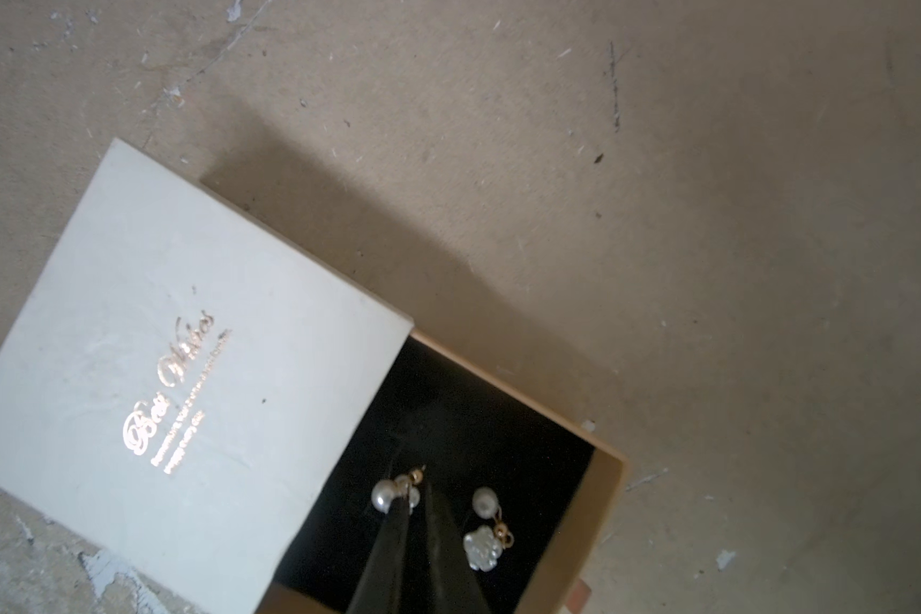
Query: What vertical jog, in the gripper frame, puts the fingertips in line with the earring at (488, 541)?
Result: The TCP, moving up or down in the tool frame to center on the earring at (488, 541), needs to go 21 mm down.
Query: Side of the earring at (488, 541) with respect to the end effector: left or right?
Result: Relative to my fingers, the earring at (488, 541) is on my right.
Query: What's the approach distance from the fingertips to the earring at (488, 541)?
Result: The remaining forward travel before the fingers are even with the earring at (488, 541) is 7 mm.
